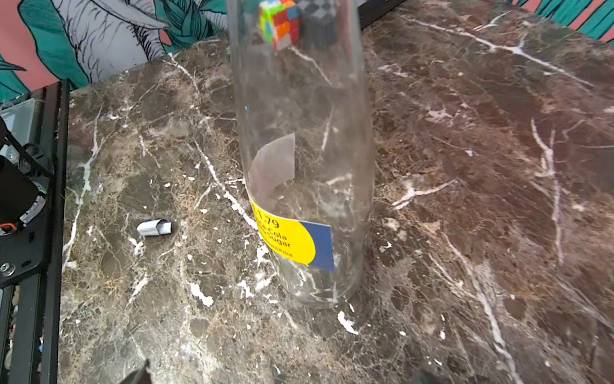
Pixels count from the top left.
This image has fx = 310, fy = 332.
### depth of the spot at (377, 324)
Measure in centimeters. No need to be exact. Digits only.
25

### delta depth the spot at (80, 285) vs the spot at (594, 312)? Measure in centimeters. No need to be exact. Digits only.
5

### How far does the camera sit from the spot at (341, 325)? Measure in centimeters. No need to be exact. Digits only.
25

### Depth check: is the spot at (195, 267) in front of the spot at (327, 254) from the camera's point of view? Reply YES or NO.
NO

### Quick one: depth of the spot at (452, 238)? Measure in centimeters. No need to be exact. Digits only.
29

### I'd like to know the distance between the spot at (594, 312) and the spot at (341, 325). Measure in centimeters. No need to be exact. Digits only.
19

